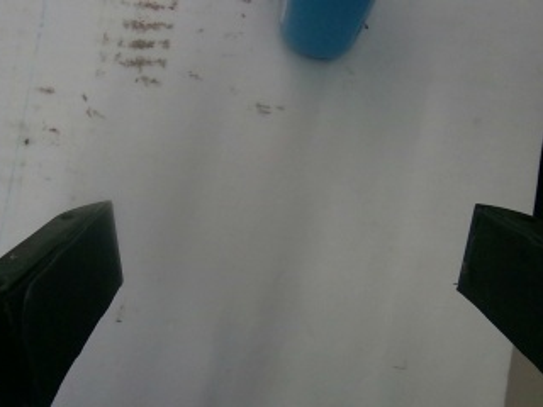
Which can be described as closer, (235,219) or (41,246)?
(41,246)

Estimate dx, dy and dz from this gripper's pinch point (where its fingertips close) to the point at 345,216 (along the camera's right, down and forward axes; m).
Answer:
(0.038, 0.000, 0.098)

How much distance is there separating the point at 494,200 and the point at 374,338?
4.14 inches

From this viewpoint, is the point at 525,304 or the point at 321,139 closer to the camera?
the point at 525,304

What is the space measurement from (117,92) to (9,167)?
0.247ft

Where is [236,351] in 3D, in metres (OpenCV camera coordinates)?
(-0.020, 0.083, 0.204)

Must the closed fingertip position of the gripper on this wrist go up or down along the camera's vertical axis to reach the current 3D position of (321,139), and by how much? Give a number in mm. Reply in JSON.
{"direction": "up", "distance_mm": 44}

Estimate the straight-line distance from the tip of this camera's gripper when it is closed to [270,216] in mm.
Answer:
95

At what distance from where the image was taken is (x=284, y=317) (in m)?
0.207

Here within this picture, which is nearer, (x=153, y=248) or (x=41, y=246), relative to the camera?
(x=41, y=246)

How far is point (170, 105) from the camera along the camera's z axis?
0.685 ft

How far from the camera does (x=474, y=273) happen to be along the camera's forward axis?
3.43 inches

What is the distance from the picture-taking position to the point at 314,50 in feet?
0.667

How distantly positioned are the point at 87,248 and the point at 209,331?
5.43 inches

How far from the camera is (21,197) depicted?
0.201m

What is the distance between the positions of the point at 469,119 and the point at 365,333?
0.137 meters

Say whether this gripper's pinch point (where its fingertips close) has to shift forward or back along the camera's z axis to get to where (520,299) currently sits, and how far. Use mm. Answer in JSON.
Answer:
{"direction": "back", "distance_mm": 39}

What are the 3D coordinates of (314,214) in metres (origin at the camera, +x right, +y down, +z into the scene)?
(0.024, 0.006, 0.211)

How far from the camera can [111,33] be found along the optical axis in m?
0.209

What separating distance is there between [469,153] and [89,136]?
219mm

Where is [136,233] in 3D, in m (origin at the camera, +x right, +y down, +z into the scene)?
(-0.076, 0.017, 0.204)

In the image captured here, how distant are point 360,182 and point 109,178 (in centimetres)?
14.3

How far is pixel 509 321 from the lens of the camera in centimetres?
7.8

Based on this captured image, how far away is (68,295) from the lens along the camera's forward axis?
7.3 centimetres

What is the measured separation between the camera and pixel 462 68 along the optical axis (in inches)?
8.67
